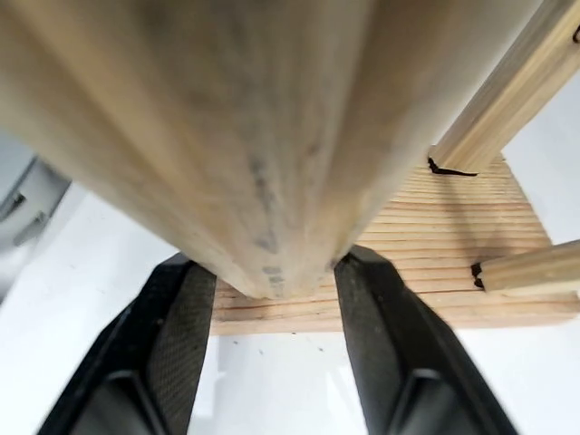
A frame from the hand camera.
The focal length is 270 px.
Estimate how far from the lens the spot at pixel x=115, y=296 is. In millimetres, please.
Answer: 154
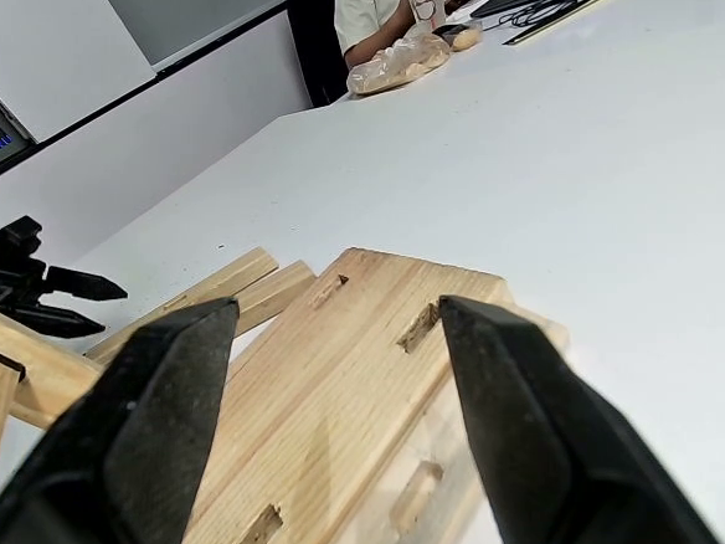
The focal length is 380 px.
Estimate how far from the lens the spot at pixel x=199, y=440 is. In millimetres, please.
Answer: 76
